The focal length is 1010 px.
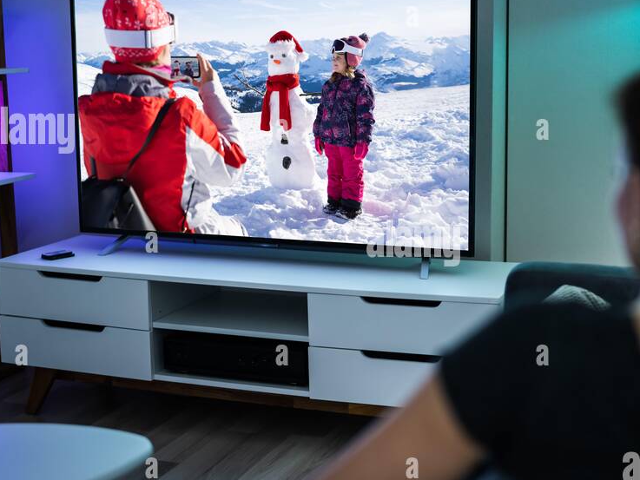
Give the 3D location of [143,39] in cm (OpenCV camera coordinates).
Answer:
(-59, -67, 351)

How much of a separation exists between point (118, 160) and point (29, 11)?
84 centimetres

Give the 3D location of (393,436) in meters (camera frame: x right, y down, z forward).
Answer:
(0.07, 0.20, 1.02)

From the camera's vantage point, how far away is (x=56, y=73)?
4025 mm

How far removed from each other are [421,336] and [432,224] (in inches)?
15.2

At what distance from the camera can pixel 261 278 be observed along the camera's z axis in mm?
3279

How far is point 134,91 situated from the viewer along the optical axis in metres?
3.56

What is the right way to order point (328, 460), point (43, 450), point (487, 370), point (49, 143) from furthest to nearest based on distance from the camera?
point (49, 143) > point (328, 460) > point (43, 450) > point (487, 370)

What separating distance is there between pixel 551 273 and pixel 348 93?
0.99 m

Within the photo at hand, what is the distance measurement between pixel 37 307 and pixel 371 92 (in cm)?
139

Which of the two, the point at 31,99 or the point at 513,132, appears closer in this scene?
the point at 513,132

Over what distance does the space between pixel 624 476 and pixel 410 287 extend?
2091 millimetres

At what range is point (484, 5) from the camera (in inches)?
126

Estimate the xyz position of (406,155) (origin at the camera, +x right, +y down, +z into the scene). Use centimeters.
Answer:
(28, -27, 321)

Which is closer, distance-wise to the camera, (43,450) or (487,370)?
(487,370)

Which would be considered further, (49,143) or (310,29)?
(49,143)

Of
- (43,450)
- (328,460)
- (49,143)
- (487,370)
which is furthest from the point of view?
(49,143)

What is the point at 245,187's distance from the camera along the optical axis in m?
3.46

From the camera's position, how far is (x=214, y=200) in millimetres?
3516

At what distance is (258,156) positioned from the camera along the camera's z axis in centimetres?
340

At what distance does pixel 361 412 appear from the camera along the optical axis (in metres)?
3.18

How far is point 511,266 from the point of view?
3.37m

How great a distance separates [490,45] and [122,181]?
4.53 ft
